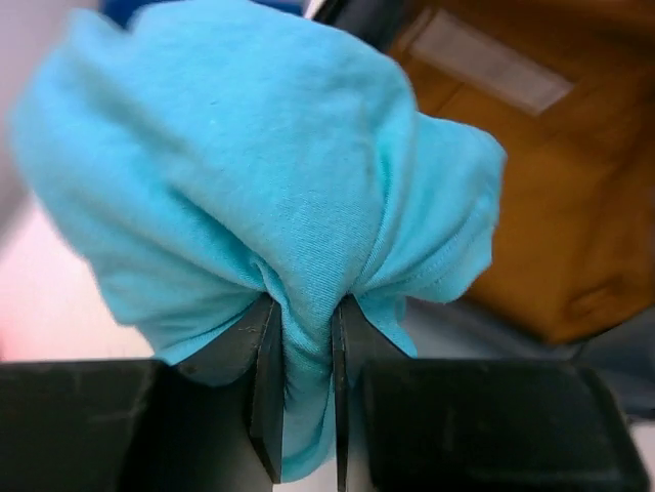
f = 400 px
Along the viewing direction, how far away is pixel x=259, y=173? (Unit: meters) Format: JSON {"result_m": 0.110}
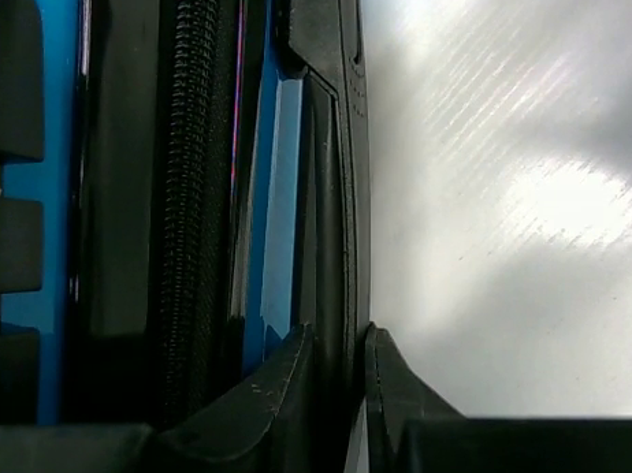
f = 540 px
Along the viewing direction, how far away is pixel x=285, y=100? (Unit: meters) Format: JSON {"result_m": 0.127}
